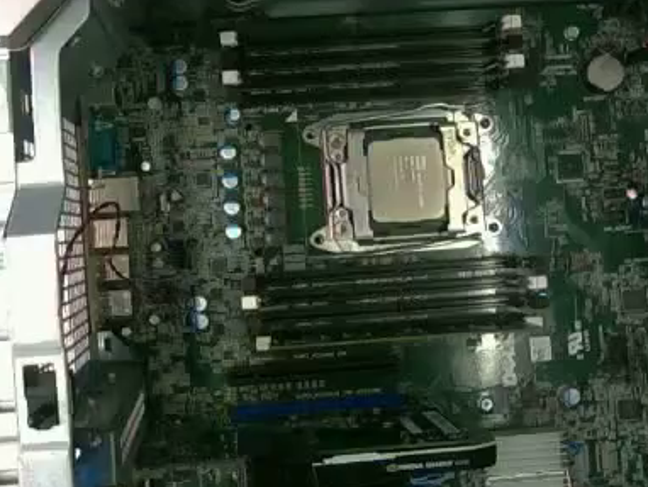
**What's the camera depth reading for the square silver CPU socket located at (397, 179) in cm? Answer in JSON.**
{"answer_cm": 35.9}

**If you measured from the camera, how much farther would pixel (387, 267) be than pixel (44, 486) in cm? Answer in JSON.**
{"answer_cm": 16.5}

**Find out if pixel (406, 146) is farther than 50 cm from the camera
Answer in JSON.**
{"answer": false}

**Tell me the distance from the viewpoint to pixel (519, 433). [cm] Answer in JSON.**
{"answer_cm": 37.3}

